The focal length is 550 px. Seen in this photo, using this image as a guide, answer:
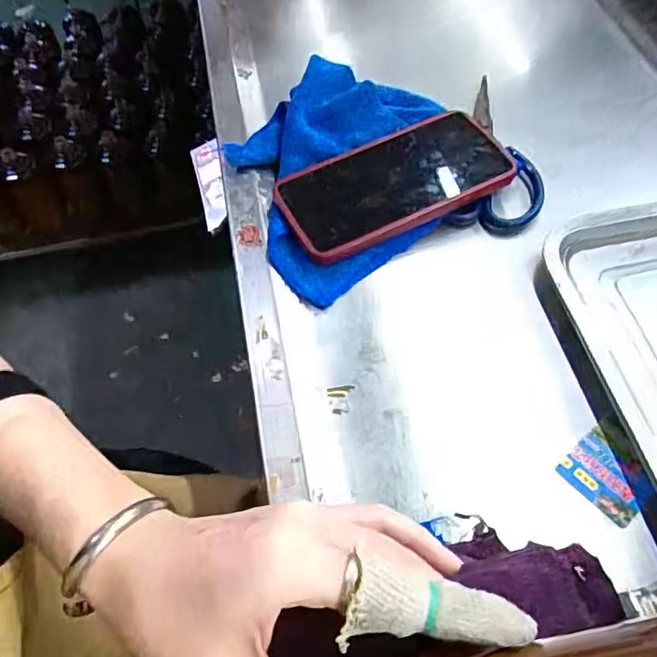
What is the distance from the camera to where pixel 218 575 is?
7.95 inches

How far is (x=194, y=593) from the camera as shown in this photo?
0.671 feet

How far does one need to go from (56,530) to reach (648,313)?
378 mm

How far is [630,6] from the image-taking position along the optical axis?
747 mm

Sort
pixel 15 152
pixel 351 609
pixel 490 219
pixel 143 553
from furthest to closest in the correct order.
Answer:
1. pixel 15 152
2. pixel 490 219
3. pixel 143 553
4. pixel 351 609

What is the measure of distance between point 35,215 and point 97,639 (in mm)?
1057

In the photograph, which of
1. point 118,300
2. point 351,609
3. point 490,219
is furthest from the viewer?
point 118,300

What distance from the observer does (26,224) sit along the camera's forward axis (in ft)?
3.85

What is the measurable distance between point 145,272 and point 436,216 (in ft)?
3.13

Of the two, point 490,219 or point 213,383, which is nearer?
point 490,219

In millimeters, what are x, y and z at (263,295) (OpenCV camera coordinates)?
(-44, -23, 373)

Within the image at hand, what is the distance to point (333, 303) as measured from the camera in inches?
14.79

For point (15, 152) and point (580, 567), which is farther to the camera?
point (15, 152)

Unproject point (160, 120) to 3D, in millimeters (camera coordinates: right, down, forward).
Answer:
(-339, -418, 1114)

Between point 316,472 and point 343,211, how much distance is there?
0.18 metres

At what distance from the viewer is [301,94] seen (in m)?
0.44

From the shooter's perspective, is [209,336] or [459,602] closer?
[459,602]

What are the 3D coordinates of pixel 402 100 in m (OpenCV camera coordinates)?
(0.062, -0.191, 0.463)

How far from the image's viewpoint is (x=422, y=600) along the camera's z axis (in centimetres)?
18.9

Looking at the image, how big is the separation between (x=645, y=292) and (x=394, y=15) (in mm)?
887

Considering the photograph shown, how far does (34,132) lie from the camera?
1110mm

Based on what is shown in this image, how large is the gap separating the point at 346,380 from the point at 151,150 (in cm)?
92.2

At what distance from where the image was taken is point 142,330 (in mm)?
1183
